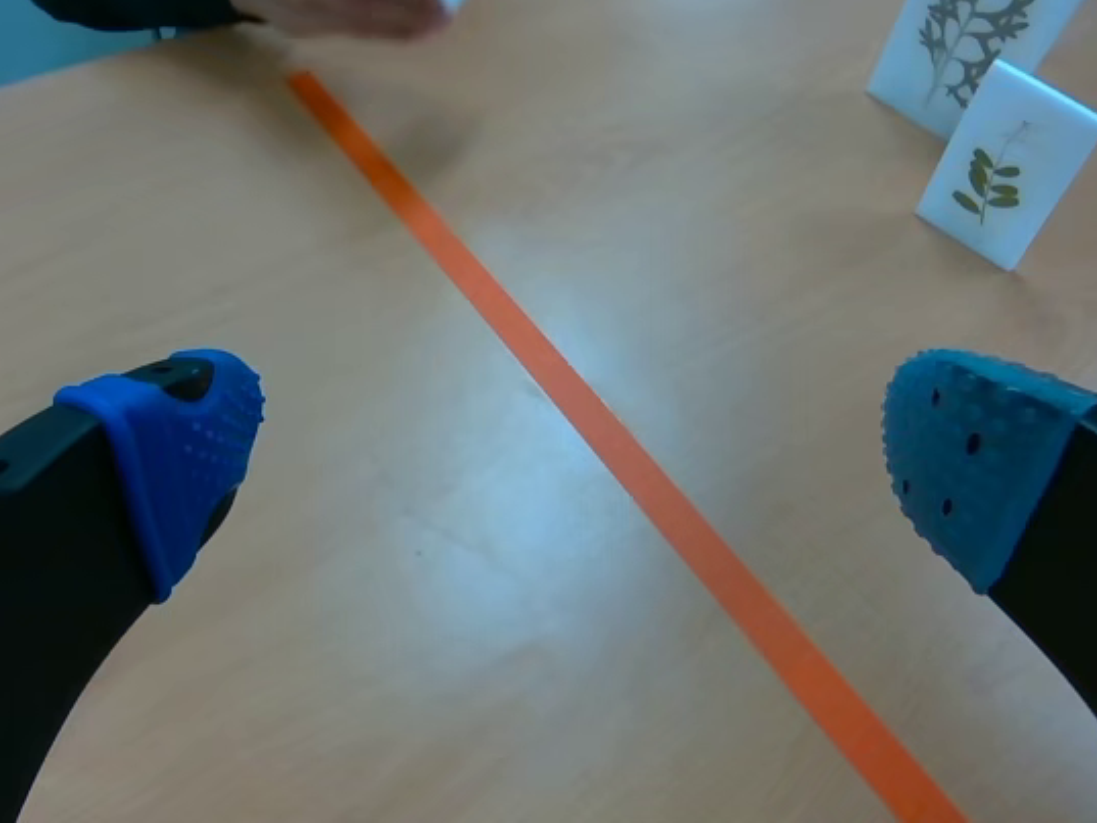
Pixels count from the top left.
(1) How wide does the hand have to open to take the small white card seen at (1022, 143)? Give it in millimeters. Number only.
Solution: 61
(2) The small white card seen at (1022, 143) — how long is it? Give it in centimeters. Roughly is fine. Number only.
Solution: 9
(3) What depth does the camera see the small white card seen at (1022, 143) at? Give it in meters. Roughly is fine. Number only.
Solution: 0.39
